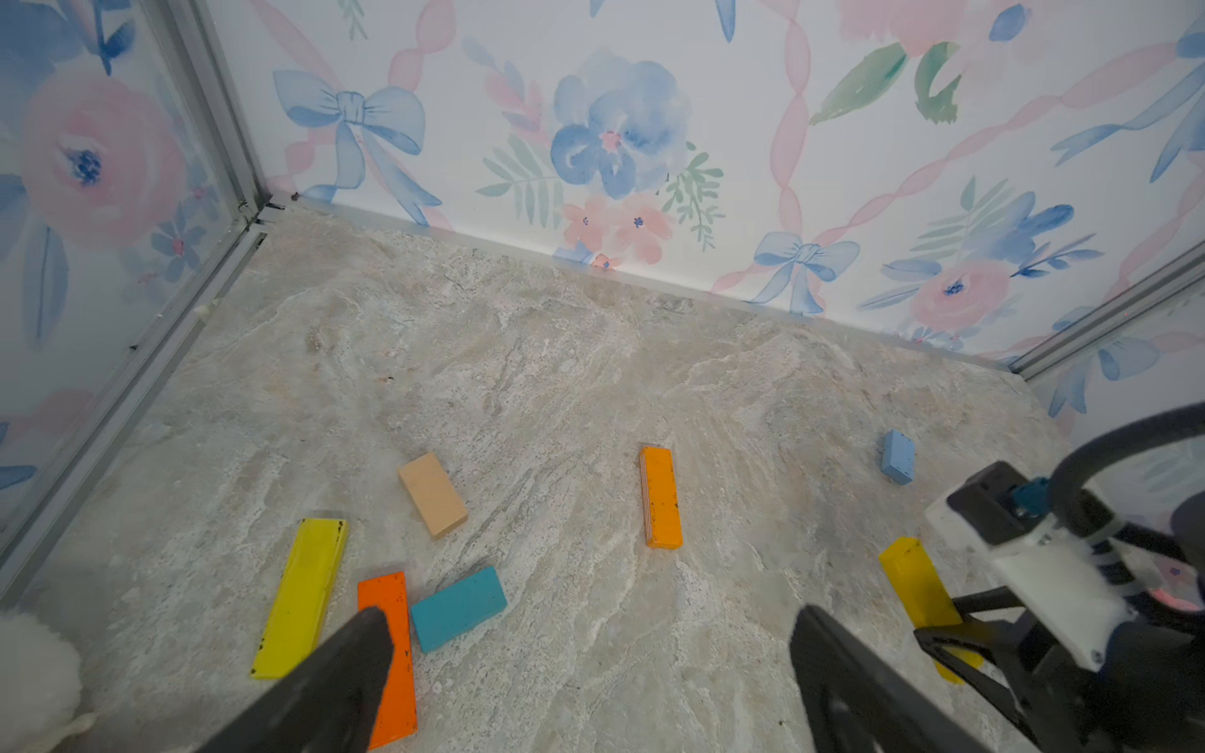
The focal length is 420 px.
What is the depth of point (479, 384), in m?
0.405
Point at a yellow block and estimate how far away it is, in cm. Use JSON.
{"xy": [307, 582], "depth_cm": 27.5}
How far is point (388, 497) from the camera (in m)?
0.328
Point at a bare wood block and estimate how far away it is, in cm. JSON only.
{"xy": [424, 477], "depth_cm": 33.0}
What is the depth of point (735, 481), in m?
0.425
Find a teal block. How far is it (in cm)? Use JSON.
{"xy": [445, 615], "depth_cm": 28.5}
